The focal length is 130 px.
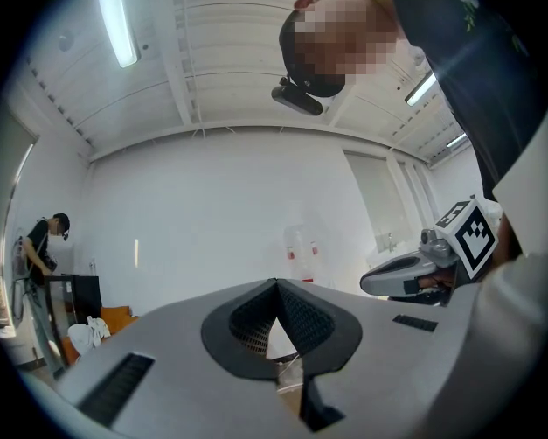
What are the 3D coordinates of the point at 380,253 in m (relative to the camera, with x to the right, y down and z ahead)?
(1.547, 0.494, 1.583)

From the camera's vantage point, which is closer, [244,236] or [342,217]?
[244,236]

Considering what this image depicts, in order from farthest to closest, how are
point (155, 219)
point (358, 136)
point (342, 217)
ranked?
point (358, 136), point (342, 217), point (155, 219)

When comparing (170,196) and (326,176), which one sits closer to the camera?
(170,196)

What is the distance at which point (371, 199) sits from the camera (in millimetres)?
2031

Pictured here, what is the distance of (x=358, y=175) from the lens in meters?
2.120

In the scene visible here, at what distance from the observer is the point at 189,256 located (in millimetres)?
1147

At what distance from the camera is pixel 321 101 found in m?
1.489

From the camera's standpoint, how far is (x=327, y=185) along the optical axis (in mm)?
1664

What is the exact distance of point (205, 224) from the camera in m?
1.260

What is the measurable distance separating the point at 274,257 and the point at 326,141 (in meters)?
2.014

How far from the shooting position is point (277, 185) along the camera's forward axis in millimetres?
1519

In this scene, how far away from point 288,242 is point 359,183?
1878 millimetres

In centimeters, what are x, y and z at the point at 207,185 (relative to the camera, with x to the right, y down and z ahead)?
(-74.5, -37.7, 136.5)

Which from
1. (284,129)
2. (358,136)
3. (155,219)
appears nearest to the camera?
(155,219)

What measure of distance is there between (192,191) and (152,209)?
523mm

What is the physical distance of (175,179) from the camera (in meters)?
1.310

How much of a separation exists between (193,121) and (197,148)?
37.7cm

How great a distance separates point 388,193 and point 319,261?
7.906 ft

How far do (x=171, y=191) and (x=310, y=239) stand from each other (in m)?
1.567

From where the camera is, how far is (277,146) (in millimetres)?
1689

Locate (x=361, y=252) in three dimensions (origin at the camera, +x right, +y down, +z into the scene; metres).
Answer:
(1.137, 0.430, 1.512)

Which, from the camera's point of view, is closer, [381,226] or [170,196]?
[170,196]
